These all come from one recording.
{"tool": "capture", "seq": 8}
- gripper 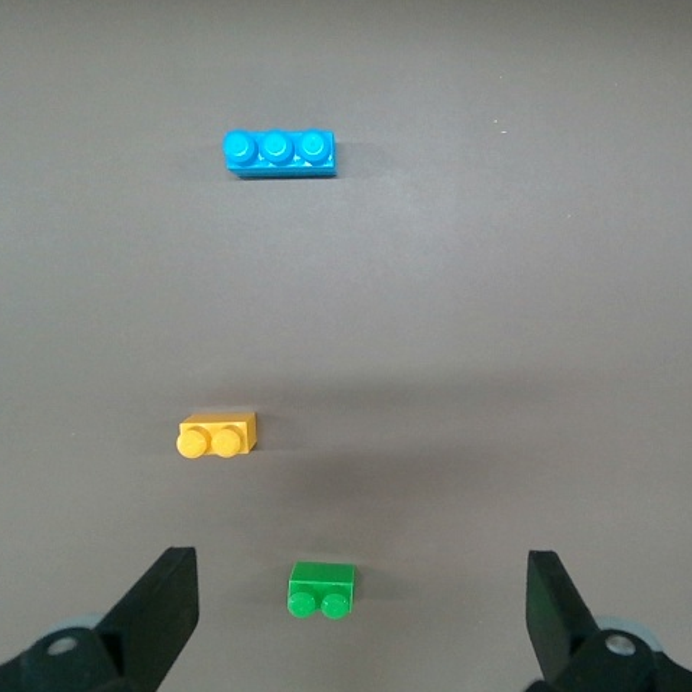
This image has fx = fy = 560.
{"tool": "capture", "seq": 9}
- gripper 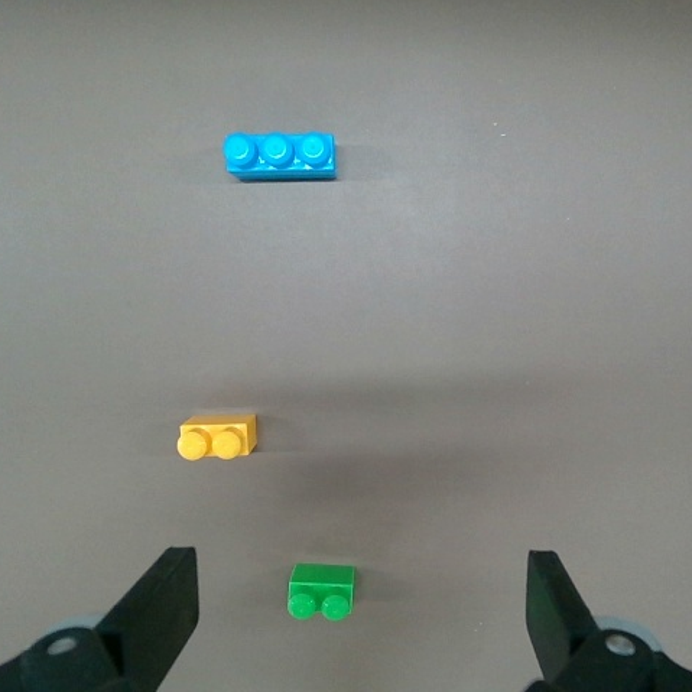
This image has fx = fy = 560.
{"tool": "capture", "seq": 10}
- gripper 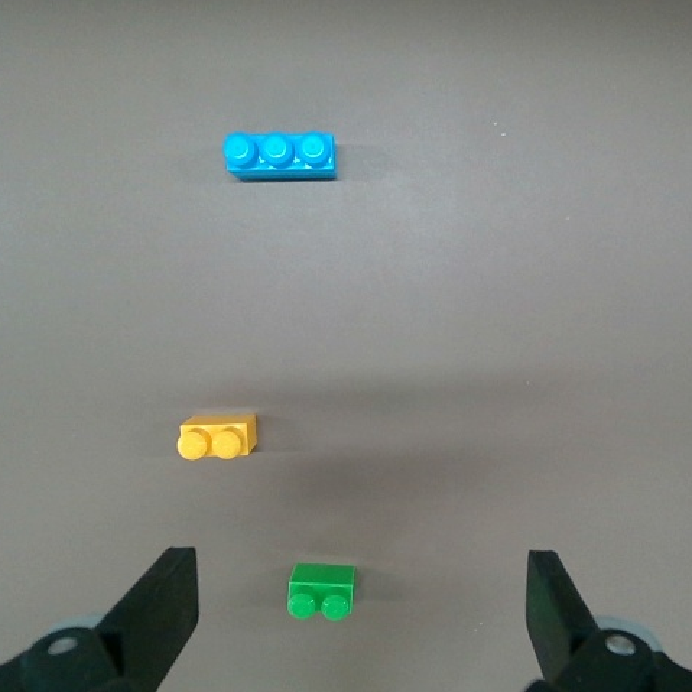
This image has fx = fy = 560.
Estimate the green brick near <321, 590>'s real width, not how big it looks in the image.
To fit around the green brick near <321, 590>, the fingers should spread 6.5 cm.
